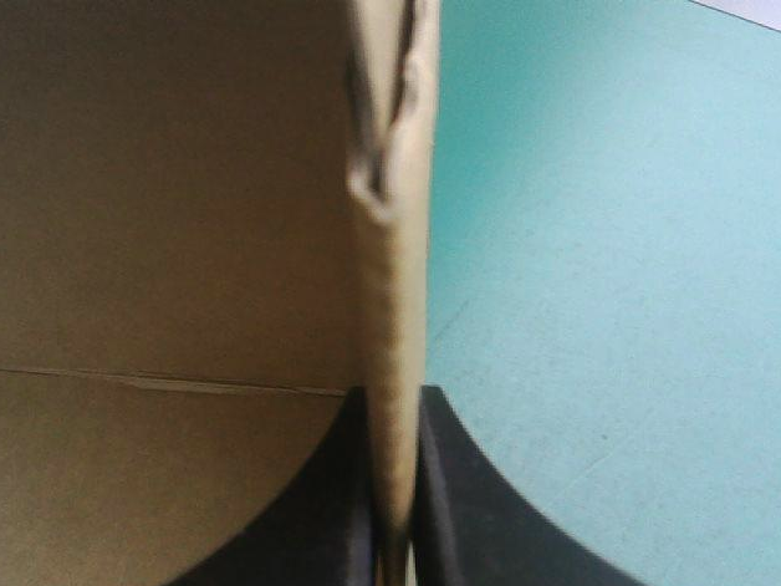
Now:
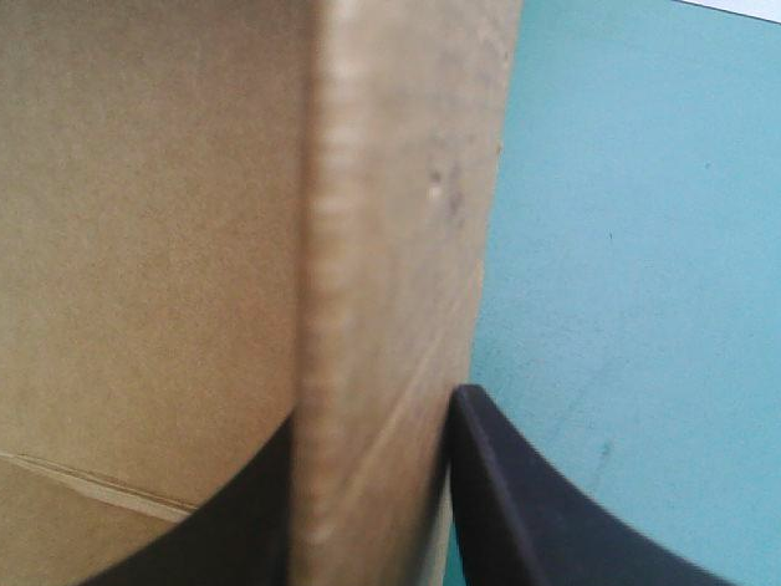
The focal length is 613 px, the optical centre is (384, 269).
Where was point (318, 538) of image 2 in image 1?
moved
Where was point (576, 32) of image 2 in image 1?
[761, 83]
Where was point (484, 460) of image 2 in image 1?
on the gripper
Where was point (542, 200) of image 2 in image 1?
[725, 281]
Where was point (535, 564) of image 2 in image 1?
on the gripper
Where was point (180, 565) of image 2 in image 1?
on the gripper
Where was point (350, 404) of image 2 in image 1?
moved
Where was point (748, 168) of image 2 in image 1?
out of view
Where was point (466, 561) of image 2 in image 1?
on the gripper
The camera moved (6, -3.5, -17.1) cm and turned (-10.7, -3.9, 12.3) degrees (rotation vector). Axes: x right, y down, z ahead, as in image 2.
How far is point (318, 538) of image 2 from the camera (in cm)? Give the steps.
Same point in image 1: it moved, so can't triangulate
Depth by eye ≈ 7.4 cm
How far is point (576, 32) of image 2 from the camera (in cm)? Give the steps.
Same point in image 1: (761, 83)
Lens distortion: small
With the camera's turn undone = (761, 83) rotated by (10.7, 3.9, -12.3) degrees = (792, -158)
Parallax in x = 792 − 576 = 216 px
Pixels from centre = 792 − 384 = 408 px
Depth = (focal length × move right − pixels from centre × move ahead) ÷ parallax = (613 × 6 − 408 × (-17.1)) ÷ 216 = (3678 − (-6976.8)) ÷ 216 = 10654.8 ÷ 216 = 49.3 cm
